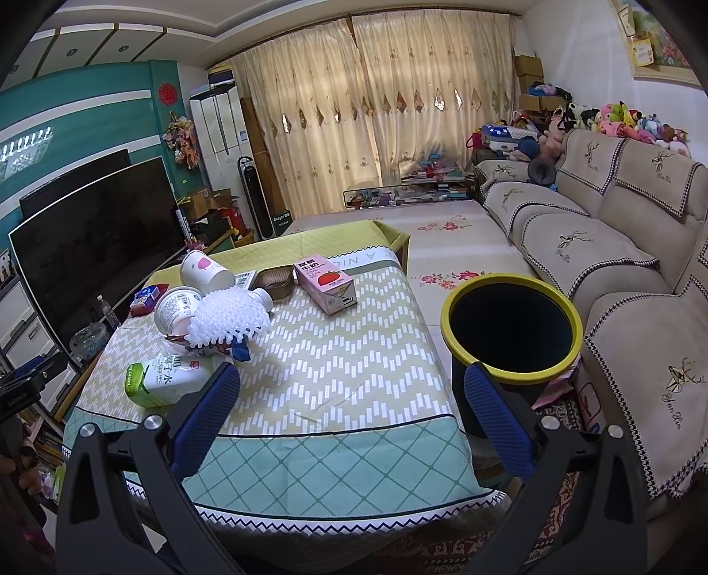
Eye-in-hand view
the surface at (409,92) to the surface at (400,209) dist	4 feet
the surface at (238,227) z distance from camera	8 feet
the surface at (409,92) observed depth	7 feet
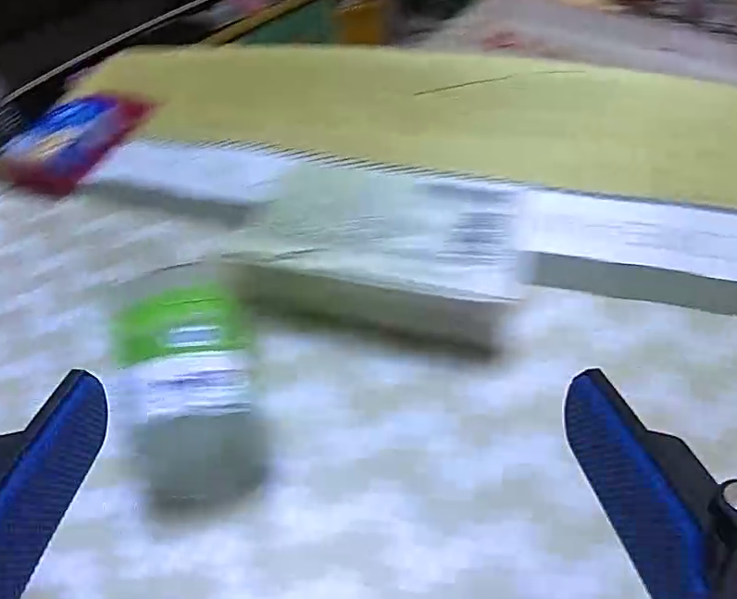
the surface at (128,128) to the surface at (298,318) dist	1 foot
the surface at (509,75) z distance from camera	1 foot
